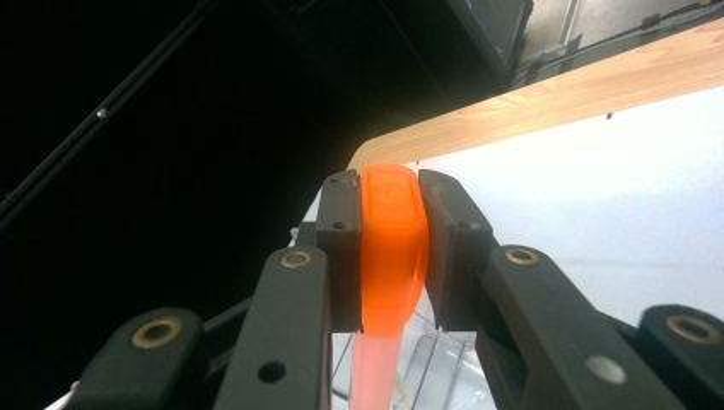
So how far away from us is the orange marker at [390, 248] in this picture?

3.5 inches

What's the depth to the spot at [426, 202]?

3.7 inches

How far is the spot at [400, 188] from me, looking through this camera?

4.0 inches

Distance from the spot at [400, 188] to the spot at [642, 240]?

7.7 inches

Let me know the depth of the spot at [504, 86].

61.0 inches

